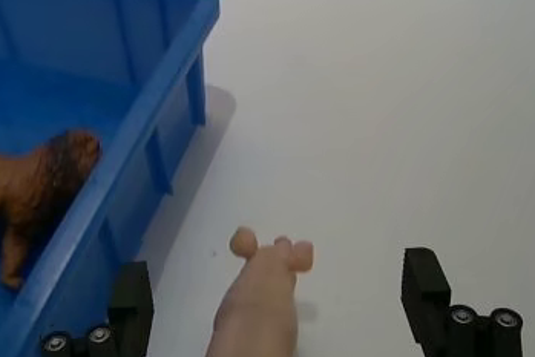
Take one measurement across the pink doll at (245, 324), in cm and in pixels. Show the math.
Real span ≈ 2.8 cm
Endpoints: (215, 318), (298, 335)
Span in pixels = √((298 - 215)² + (335 - 318)²) = 85 px
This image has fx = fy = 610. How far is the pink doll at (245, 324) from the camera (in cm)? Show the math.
Distance from the camera = focal length × real span / span in pixels = 610 × 2.8 / 85 = 20.1 cm
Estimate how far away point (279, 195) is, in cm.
29.4
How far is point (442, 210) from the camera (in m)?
0.290
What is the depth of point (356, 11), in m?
0.390
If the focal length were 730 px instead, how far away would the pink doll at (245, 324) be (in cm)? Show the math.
Distance from the camera = focal length × real span / span in pixels = 730 × 2.8 / 85 = 24.0 cm
